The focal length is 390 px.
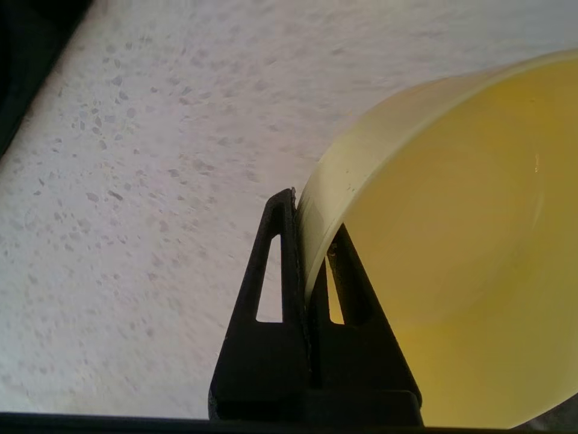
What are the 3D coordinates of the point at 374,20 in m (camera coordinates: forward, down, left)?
(0.173, -0.085, -0.037)

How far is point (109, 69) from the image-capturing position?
165 millimetres

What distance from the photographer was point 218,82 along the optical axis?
173mm

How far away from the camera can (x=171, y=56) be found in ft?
0.557

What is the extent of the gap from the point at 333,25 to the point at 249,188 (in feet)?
0.260

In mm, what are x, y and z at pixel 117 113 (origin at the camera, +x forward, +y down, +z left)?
(166, -45, 75)

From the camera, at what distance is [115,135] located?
6.46 inches

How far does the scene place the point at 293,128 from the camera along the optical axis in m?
0.177

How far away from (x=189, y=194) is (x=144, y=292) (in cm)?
5.3

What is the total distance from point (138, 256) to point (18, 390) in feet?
0.327

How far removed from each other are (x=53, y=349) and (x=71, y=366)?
0.041ft

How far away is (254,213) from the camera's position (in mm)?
181

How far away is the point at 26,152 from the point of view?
6.17 inches

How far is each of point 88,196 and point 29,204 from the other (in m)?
0.025

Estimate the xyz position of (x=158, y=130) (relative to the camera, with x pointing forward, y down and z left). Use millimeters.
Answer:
(168, -38, 57)

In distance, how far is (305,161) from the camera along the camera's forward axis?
18.2 cm

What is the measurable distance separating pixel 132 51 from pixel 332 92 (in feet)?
0.295

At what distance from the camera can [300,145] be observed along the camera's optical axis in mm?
178
